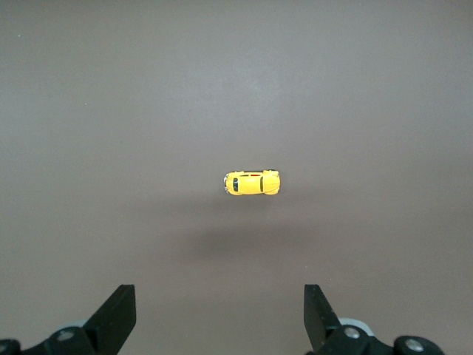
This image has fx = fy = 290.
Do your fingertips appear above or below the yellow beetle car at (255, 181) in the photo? The fingertips appear below the yellow beetle car at (255, 181) in the photo.
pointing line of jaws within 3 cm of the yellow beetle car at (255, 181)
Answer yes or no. no
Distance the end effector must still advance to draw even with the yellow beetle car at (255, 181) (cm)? The yellow beetle car at (255, 181) is 38.7 cm ahead.
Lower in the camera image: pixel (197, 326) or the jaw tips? In the camera image, pixel (197, 326) appears lower than the jaw tips.
